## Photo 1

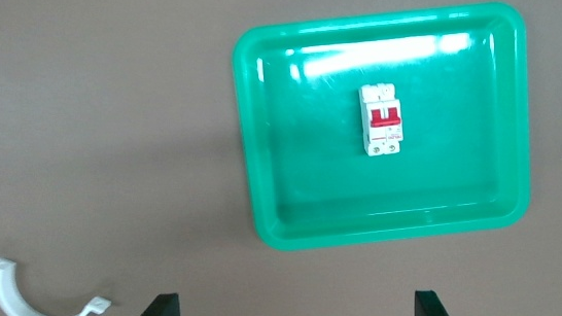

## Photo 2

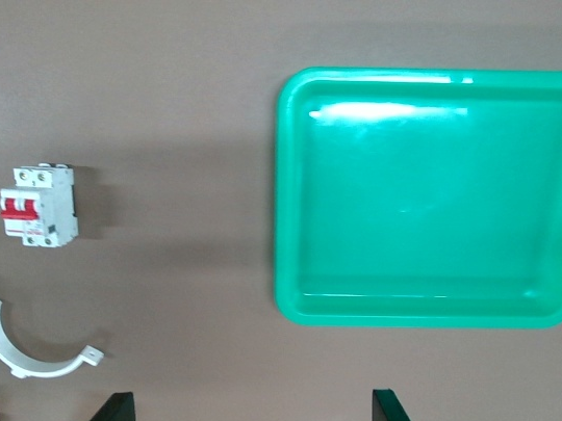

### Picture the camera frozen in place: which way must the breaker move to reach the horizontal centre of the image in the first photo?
Left

